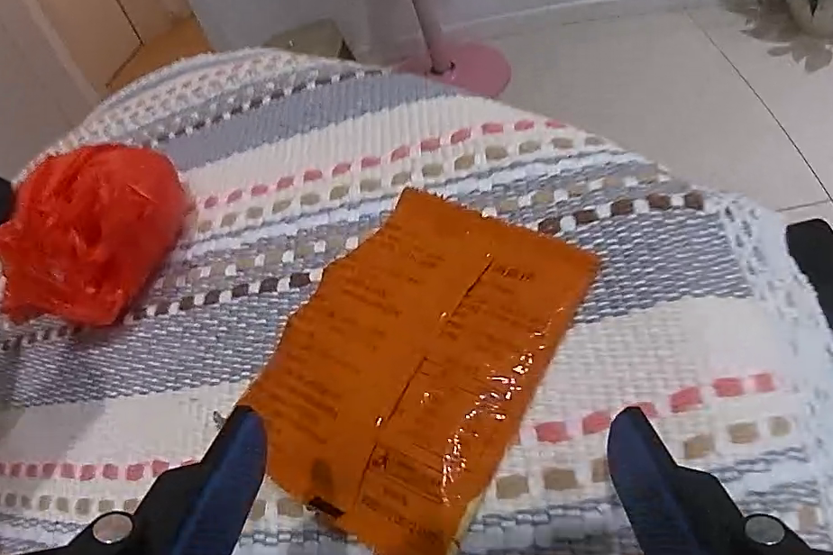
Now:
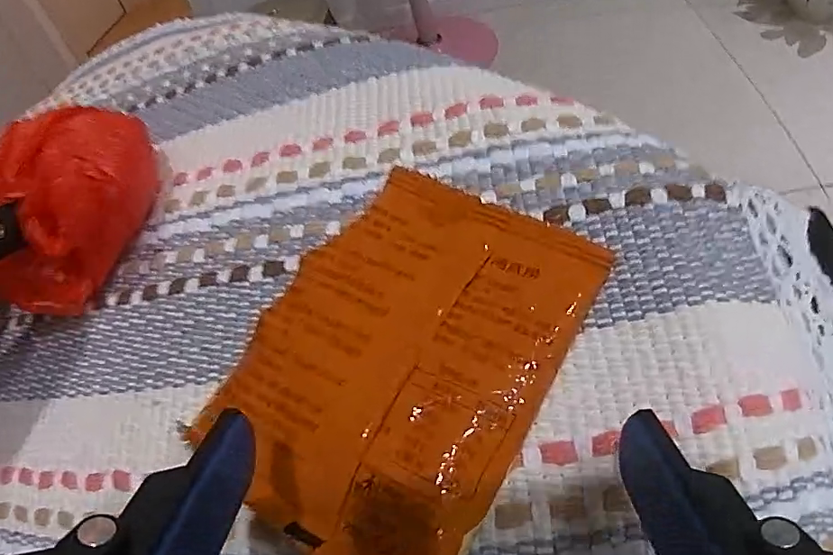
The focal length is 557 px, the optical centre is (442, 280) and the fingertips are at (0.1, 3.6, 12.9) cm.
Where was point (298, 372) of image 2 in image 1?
[322, 367]
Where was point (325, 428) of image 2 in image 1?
[345, 414]
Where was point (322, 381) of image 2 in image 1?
[342, 374]
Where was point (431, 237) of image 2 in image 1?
[438, 248]
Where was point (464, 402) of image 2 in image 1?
[468, 388]
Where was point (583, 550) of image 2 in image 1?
[575, 518]
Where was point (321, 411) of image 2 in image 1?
[341, 399]
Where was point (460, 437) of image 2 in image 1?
[464, 418]
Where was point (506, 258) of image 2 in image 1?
[505, 264]
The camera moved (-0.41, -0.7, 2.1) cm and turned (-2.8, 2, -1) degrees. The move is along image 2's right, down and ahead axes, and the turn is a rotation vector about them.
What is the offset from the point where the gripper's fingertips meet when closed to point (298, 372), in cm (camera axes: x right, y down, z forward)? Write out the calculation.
In image 1: (322, 367)
Lens distortion: small
Corrected for the turn = (322, 367) rotated by (2.8, -2, 1) degrees = (301, 338)
Disparity in y = 338 - 372 = -34 px
Pixels from centre = 338 - 280 = 58 px
Depth = (focal length * move down - pixels from centre * move ahead) / disparity = (557 * (-0.7) - 58 * 2.1) / (-34) = (-389.9 - 121.8) / (-34) = -511.7 / (-34) = 15.0 cm
Right of the camera = (x - centre x) * depth / focal length = (298 - 442) * 15.0 / 557 = -3.9 cm
Down from the camera = (y - centre y) * depth / focal length = (372 - 280) * 15.0 / 557 = 2.5 cm
Offset = (right, down, depth) - fingertips = (-3.9, 2.5, 15.0) - (0.1, 3.6, 12.9) = (-4.0, -1.1, 2.1) cm
Between the fingers? no
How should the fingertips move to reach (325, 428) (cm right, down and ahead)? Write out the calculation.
In image 1: (345, 414)
Lens distortion: small
Corrected for the turn = (345, 414) rotated by (2.8, -2, 1) degrees = (324, 384)
Disparity in y = 384 - 428 = -44 px
Pixels from centre = 384 - 280 = 104 px
Depth = (focal length * move down - pixels from centre * move ahead) / disparity = (557 * (-0.7) - 104 * 2.1) / (-44) = (-389.9 - 218.4) / (-44) = -608.3 / (-44) = 13.8 cm
Right of the camera ~ -3.0 cm
Down from the camera ~ 3.8 cm
Offset = (right, down, depth) - fingertips = (-3.0, 3.8, 13.8) - (0.1, 3.6, 12.9) = (-3.1, 0.2, 0.9) cm
Between the fingers? maybe
